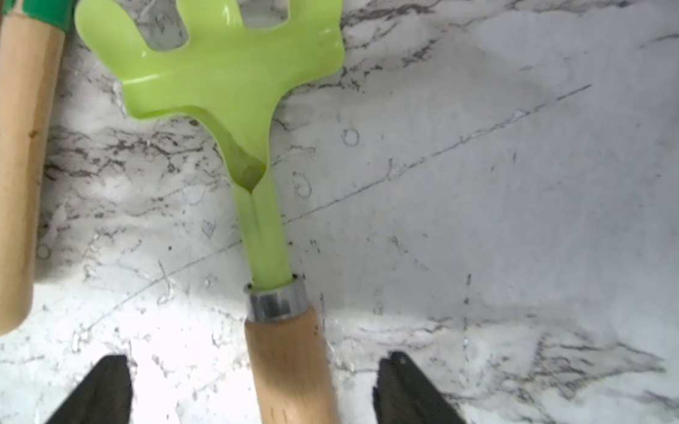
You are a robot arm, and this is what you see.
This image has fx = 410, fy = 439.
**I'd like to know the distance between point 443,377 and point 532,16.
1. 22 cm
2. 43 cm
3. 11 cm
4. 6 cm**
3. 11 cm

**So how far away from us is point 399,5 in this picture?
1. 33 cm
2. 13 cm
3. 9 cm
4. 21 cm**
2. 13 cm

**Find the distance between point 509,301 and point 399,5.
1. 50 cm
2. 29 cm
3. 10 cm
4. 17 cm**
3. 10 cm

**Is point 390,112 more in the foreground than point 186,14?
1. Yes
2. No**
2. No

